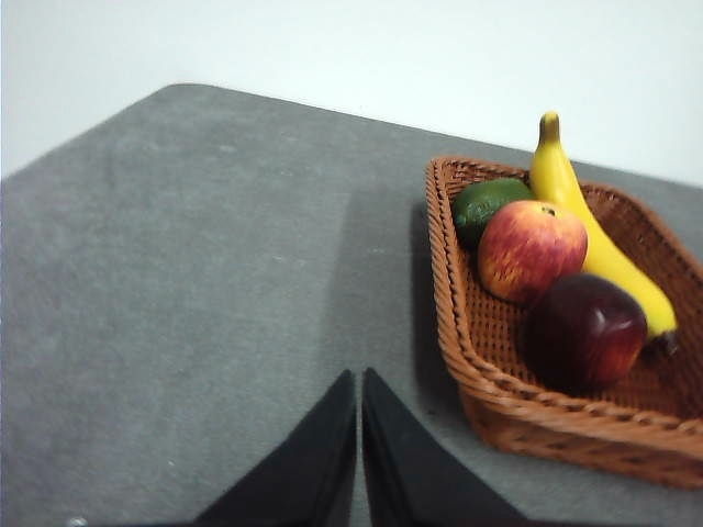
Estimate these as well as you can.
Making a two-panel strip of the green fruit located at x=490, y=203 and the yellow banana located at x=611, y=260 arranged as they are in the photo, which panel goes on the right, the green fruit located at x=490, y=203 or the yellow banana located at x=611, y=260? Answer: The yellow banana.
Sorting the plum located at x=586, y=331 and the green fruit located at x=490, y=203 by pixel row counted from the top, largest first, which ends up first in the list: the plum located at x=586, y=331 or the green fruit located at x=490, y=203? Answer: The plum.
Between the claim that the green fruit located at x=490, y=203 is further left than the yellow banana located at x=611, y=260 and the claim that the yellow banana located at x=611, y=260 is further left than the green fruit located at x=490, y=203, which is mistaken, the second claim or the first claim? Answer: The second claim.
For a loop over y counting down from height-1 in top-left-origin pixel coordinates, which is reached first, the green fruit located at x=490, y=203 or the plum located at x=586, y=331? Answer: The plum.
